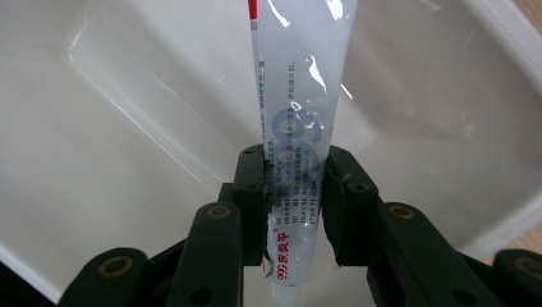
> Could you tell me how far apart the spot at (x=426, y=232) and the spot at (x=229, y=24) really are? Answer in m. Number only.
0.183
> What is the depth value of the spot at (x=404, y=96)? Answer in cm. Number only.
19.3
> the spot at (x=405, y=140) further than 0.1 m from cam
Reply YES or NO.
YES.
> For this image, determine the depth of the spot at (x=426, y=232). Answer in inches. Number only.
2.5
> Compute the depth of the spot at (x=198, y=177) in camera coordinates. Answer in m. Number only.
0.232
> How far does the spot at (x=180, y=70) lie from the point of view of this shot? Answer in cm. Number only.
21.0
